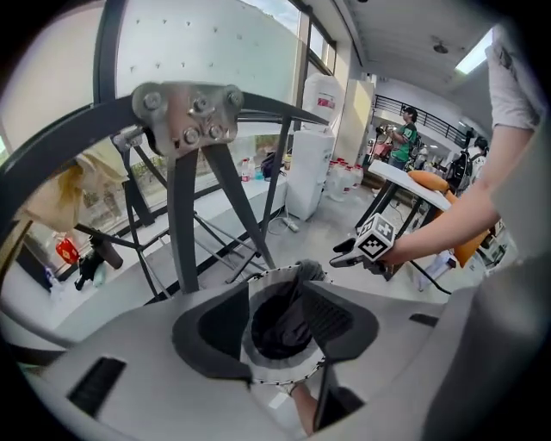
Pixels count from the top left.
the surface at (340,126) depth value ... 6 ft.
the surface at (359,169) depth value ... 6 ft.
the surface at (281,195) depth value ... 4 ft.
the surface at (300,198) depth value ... 4 ft.
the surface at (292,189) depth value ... 4 ft.
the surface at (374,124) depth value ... 10 ft.
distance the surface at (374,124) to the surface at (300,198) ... 15 ft.
